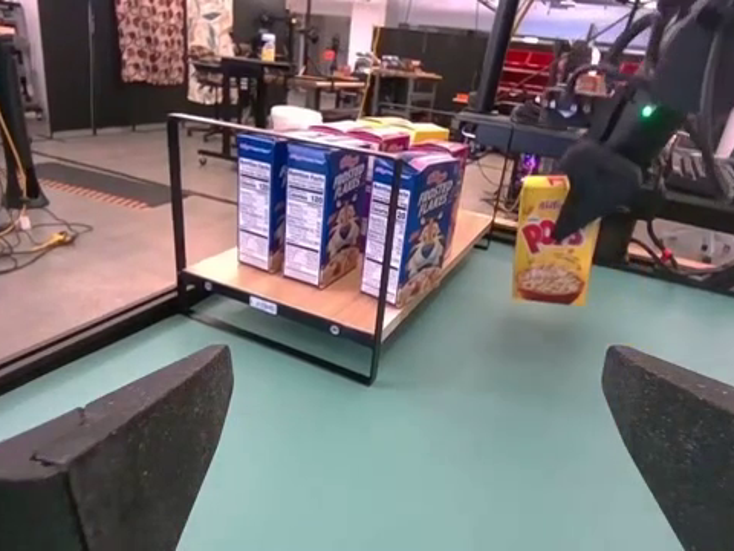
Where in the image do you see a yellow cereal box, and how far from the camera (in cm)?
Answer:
[552, 242], 45.8cm
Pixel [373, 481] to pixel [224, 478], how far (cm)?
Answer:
8.8cm
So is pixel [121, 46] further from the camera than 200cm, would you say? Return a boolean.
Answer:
true
